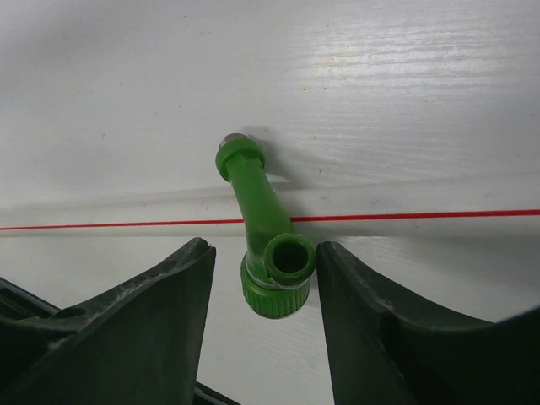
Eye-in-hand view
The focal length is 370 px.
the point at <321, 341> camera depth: 22.7 centimetres
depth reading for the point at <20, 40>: 31.8 centimetres
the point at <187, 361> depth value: 10.2 centimetres
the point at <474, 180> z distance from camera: 16.0 centimetres
